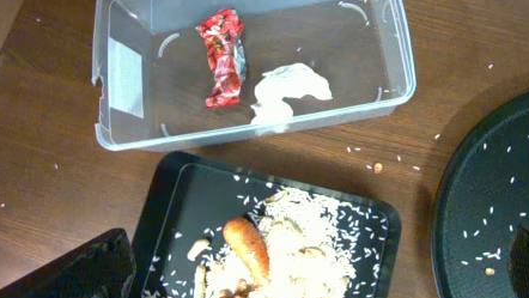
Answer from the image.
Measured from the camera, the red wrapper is nineteen inches away.
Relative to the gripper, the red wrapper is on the left.
